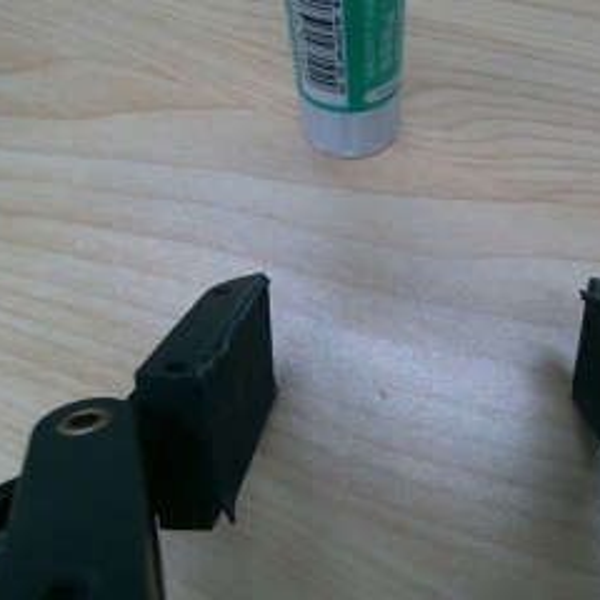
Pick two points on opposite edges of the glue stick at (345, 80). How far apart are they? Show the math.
Real size ~ 2.3 cm
Edges: (298, 80), (401, 80)
Size in the image = 401 - 298 = 103 px
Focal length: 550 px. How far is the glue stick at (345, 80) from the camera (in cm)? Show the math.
Depth = focal length * real size / size in the image = 550 * 2.3 / 103 = 12.3 cm
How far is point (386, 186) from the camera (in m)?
0.132
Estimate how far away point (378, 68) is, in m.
0.117
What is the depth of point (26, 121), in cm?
14.2
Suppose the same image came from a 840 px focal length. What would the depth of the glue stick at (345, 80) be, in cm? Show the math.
Depth = focal length * real size / size in the image = 840 * 2.3 / 103 = 18.8 cm
